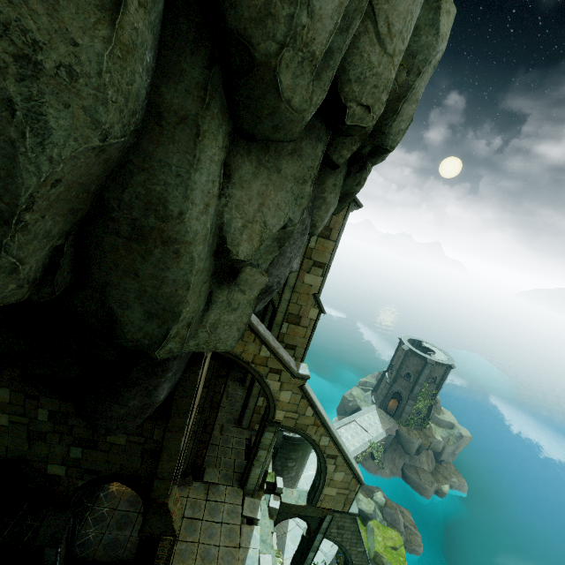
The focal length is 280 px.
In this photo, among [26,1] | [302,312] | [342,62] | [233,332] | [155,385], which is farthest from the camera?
[302,312]

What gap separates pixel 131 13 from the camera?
8.51 ft

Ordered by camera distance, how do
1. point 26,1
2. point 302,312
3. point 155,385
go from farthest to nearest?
point 302,312, point 155,385, point 26,1

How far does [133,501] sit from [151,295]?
1326cm

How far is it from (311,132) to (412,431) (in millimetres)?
41198

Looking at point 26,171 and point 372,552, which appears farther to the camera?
point 372,552

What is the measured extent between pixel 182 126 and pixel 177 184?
76cm

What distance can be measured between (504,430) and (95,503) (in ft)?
277

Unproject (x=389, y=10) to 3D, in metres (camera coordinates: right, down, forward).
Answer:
(1.66, -4.20, 4.36)

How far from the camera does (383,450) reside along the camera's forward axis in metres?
35.8

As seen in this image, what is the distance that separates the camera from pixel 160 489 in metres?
9.02

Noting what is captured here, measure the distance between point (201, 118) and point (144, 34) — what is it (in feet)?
3.49

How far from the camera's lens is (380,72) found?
4777mm

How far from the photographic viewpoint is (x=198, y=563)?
1141 centimetres

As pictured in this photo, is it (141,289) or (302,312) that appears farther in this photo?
(302,312)

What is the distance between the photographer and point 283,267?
26.5 feet

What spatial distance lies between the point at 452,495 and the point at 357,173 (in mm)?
49363

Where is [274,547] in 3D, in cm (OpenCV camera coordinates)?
(-39, 1221, 1300)

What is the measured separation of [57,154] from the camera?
105 inches

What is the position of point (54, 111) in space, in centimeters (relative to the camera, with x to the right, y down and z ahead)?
(-205, -154, 254)

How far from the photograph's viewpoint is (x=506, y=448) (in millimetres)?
60062

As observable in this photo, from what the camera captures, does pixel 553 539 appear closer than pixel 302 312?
No

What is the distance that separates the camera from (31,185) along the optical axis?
2664 mm
